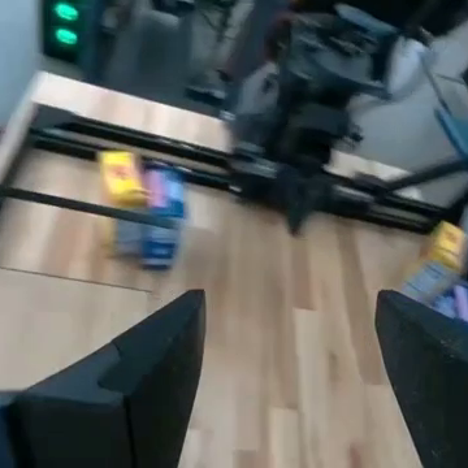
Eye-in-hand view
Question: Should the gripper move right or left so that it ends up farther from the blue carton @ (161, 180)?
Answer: right

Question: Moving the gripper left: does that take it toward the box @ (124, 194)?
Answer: yes

